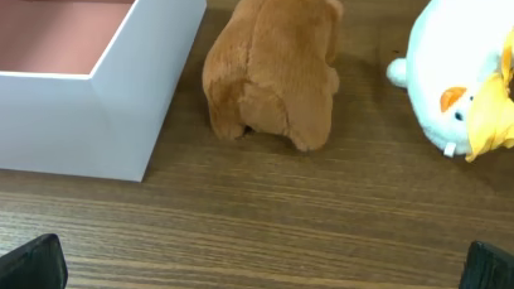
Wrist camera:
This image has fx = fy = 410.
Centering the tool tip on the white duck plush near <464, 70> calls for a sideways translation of 11.4 cm to the right.
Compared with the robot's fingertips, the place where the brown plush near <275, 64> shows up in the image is higher.
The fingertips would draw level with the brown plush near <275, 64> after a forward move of 14.3 cm.
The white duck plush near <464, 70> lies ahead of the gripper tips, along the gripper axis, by 15.9 cm.
